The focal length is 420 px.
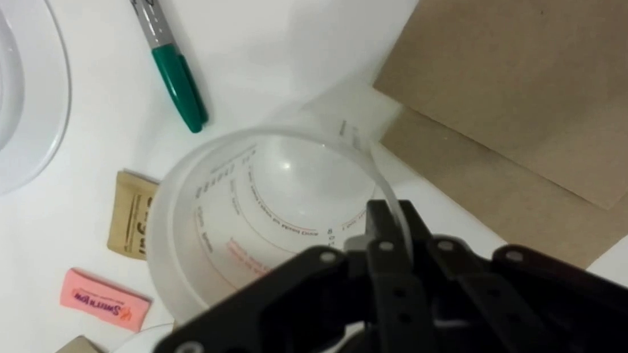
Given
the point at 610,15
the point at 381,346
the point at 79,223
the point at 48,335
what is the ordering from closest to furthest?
the point at 381,346
the point at 610,15
the point at 79,223
the point at 48,335

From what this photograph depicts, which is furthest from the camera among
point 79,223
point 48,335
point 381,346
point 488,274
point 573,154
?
point 48,335

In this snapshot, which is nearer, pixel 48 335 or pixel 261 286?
pixel 261 286

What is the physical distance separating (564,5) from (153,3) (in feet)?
0.70

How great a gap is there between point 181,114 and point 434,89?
144 millimetres

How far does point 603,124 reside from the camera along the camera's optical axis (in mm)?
239

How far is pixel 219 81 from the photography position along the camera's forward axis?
0.792 feet

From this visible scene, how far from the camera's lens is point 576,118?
23.8 cm

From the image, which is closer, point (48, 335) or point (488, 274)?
point (488, 274)

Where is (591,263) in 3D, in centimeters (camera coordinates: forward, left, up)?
(27.5, -18.3, -5.8)

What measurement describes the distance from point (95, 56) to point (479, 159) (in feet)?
0.76

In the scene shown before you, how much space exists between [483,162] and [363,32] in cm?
10.5

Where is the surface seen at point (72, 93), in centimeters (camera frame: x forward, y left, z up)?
(24.8, 14.3, 4.9)

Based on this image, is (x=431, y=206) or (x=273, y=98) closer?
(x=273, y=98)

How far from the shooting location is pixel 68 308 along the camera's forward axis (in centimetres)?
31.0

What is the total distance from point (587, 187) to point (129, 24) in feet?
0.93

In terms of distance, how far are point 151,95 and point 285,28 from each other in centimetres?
8.8

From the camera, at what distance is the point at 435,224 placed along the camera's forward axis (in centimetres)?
27.0

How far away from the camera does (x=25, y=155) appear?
0.26m

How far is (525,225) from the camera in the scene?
26.6cm

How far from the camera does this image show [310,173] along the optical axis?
0.816ft

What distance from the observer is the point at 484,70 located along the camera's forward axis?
0.23m

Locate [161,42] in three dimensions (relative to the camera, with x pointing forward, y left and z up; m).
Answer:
(0.226, 0.082, 0.072)
